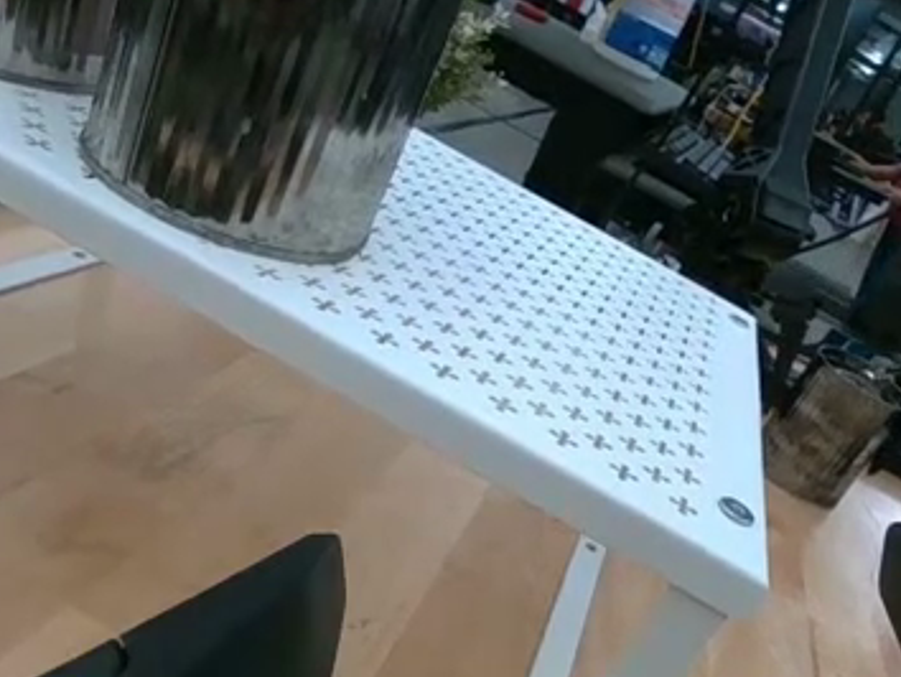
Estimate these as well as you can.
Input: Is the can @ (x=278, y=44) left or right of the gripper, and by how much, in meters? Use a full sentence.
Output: Taken left-right from the claw, the can @ (x=278, y=44) is located 0.065 meters to the left.
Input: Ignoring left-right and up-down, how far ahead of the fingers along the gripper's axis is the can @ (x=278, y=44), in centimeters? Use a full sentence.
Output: In the pointing direction, the distance still to close between the jaws and the can @ (x=278, y=44) is 9.7 centimeters.
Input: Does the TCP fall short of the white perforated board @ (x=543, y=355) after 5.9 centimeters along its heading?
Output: yes
